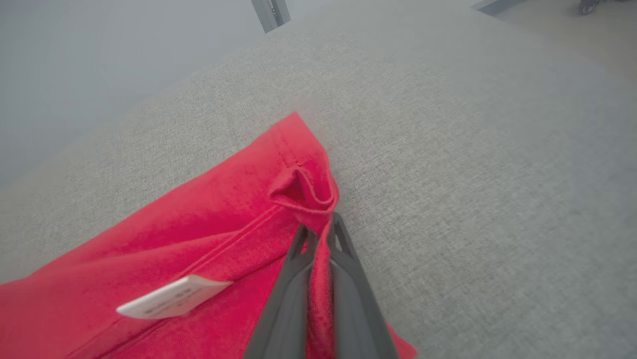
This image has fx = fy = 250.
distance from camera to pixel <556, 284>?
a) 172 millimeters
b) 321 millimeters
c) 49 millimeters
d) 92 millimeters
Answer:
d
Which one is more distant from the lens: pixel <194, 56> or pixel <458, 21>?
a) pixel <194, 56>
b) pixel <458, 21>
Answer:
a
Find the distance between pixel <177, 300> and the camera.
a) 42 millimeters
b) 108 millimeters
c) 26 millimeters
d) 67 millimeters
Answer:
b
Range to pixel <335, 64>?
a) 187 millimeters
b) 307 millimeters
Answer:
a
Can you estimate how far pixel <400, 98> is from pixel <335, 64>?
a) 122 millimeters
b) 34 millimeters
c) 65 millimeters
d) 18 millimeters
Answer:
c
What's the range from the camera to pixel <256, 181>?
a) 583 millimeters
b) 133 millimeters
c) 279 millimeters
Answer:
b
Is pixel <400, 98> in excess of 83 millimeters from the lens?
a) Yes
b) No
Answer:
a
